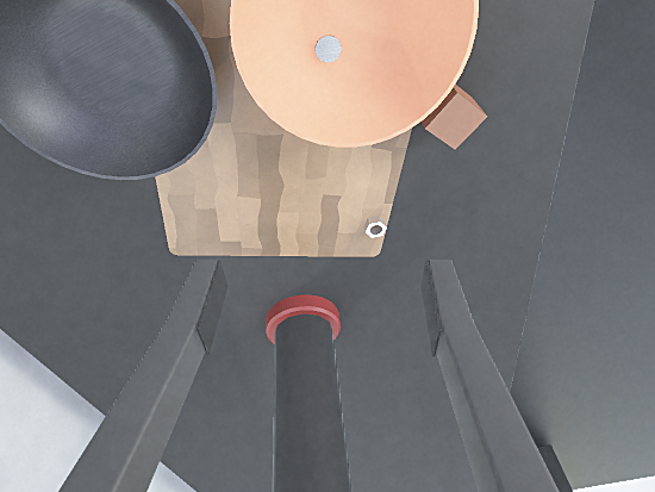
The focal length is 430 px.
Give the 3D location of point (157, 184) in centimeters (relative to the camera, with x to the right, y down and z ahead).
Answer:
(-15.1, -5.6, 38.1)

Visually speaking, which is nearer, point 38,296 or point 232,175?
point 232,175

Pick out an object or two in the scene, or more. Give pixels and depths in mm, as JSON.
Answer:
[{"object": "bowl", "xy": [375, 24], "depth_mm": 302}, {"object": "nut", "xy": [376, 230], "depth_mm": 438}, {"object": "coin", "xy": [328, 48], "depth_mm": 308}, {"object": "cube", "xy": [454, 118], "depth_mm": 325}]

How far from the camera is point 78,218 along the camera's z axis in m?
0.399

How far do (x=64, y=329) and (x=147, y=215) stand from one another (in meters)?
0.212

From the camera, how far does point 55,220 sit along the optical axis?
0.398 meters

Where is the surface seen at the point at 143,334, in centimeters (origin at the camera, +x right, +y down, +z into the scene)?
(-22.4, 10.6, 52.5)

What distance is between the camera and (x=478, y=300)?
21.40 inches

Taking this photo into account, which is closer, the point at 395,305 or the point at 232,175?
the point at 232,175

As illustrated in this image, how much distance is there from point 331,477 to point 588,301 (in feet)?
6.390

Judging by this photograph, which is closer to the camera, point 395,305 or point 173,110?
point 173,110

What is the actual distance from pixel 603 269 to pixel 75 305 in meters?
1.925

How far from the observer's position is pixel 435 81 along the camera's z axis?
30.5 cm

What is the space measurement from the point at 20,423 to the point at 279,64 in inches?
23.39

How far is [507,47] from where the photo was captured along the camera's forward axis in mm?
326

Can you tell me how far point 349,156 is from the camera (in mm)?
380

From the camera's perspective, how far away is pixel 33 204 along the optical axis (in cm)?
38.4

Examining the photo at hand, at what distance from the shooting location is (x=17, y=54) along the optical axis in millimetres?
283
